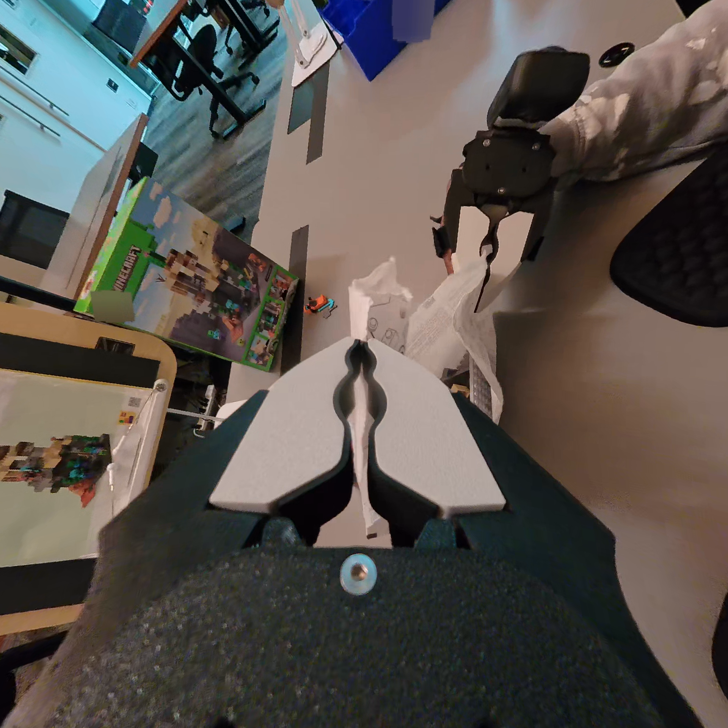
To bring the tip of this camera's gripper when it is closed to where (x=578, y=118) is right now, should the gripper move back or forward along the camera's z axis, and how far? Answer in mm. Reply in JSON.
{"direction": "forward", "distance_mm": 148}

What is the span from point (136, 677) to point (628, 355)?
0.386 m

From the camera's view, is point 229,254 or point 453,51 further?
point 453,51

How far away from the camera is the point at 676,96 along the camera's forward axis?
280 millimetres

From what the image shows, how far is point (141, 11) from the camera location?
4.583 m

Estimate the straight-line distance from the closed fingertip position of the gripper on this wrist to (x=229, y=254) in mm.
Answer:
435

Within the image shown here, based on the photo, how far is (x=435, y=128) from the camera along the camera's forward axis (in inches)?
20.72

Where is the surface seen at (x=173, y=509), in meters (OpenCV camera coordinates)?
(-0.039, 0.029, 0.062)

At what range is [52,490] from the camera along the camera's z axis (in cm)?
34.3

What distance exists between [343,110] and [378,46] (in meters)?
0.129

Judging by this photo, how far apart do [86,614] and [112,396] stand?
0.440m

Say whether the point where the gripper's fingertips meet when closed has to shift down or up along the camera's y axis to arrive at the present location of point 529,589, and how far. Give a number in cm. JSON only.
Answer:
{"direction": "down", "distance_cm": 4.5}

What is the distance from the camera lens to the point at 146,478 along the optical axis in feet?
1.307

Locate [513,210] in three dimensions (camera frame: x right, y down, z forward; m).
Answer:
(0.131, -0.134, 0.267)

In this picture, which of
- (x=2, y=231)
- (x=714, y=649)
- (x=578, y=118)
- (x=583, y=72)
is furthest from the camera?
(x=2, y=231)

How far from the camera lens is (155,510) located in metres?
0.061

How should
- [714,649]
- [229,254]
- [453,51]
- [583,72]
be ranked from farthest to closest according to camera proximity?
1. [453,51]
2. [229,254]
3. [714,649]
4. [583,72]

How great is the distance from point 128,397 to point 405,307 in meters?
0.412

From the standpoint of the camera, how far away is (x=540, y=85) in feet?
0.606

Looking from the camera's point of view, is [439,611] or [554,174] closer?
[439,611]

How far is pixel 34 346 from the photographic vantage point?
364 millimetres

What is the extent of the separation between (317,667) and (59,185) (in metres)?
5.652

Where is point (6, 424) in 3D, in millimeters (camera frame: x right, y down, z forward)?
(-392, 67, 335)

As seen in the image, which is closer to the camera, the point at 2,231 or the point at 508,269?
the point at 508,269

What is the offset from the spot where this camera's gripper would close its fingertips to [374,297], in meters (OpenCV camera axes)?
(0.006, -0.023, 0.003)

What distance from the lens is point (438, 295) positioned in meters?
0.239

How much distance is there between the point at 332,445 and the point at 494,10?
0.824m
